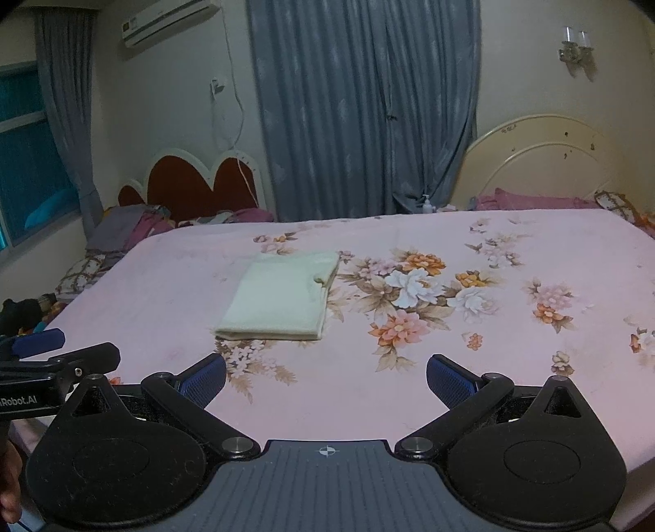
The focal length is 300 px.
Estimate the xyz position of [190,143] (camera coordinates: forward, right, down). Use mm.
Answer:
(1938, -1033, -1037)

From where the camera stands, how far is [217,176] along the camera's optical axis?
199.7cm

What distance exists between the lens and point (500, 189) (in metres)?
1.755

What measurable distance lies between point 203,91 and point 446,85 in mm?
1647

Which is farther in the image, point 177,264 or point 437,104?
point 437,104

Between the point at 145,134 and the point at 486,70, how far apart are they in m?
2.536

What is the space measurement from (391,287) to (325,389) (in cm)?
28.2

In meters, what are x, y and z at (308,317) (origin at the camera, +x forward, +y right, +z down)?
(0.511, -0.035, 0.060)

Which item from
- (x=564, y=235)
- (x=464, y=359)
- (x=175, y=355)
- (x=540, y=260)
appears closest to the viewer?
(x=464, y=359)

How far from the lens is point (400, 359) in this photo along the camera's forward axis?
41.9 cm

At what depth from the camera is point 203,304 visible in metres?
0.608

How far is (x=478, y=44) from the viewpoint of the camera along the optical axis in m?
1.289

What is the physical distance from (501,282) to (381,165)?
4.759 feet

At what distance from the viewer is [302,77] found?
5.186 feet

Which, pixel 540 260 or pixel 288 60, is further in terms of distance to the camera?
pixel 288 60

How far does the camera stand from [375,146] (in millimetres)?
1750

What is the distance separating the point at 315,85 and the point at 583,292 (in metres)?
1.784

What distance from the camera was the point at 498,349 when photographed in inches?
15.68

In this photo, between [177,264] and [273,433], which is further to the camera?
[177,264]

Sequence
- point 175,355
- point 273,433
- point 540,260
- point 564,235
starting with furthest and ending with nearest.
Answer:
point 564,235 > point 540,260 > point 175,355 > point 273,433

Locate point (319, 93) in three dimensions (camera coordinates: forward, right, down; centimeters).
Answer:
(162.7, -5.9, -116.4)

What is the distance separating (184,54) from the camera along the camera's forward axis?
158.6 cm

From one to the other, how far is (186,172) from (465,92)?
2.015 m
